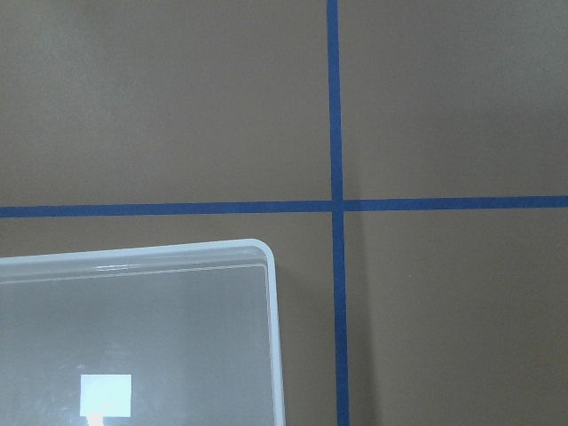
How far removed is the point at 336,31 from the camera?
1.235 feet

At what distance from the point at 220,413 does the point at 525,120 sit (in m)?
0.361

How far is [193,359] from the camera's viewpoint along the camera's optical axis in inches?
13.84

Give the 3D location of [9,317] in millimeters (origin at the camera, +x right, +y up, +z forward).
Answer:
(-245, -91, 366)

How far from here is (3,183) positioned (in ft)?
1.249

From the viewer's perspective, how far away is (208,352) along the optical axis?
1.153ft

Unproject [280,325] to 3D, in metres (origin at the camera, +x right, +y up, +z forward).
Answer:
(-0.003, -0.094, 0.352)

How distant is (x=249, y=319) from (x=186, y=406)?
9.0 cm

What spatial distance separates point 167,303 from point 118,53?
0.236 meters

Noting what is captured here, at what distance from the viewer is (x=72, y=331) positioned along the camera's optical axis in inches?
14.20

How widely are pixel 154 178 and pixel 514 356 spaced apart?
1.119 feet

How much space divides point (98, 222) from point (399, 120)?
284 mm

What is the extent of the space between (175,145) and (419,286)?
0.247m

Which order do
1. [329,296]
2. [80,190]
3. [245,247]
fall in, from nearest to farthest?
[245,247], [329,296], [80,190]

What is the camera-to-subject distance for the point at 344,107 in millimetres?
368

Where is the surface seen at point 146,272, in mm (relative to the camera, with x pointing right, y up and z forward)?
(-121, -50, 362)

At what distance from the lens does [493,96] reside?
14.21 inches

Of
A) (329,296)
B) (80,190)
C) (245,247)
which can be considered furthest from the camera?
(80,190)

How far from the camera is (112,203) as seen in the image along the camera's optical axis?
0.372 meters

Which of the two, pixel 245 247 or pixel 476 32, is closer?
pixel 245 247

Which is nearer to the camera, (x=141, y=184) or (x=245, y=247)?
(x=245, y=247)

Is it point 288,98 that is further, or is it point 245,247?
point 288,98

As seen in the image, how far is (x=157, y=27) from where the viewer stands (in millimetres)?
388
